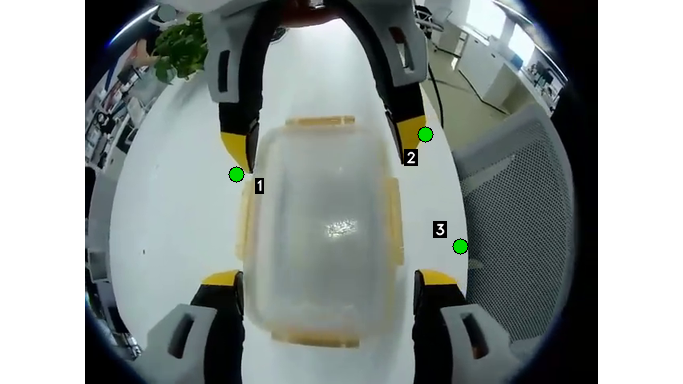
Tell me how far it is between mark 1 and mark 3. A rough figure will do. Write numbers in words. Three hundred eleven millimetres.
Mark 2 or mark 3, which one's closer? Mark 3.
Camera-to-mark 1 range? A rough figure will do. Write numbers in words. Two hundred seven millimetres.
